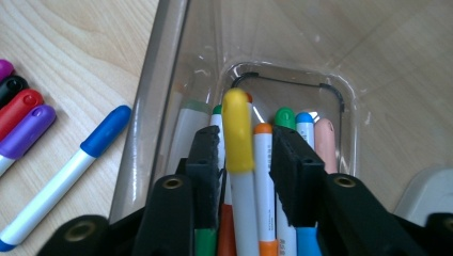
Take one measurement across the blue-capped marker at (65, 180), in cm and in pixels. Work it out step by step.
Actual size ≈ 1.4 cm
Edge pixels: (57, 172), (71, 185)
Apparent size = √((71 − 57)² + (185 − 172)²) = 19 px
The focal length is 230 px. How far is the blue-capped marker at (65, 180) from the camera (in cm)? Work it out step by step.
Depth = focal length × actual size / apparent size = 230 × 1.4 / 19 = 16.9 cm
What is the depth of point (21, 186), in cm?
18.4
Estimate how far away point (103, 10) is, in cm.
21.7
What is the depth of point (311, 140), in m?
0.184
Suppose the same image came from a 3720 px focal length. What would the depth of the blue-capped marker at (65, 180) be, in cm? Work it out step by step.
Depth = focal length × actual size / apparent size = 3720 × 1.4 / 19 = 274.1 cm
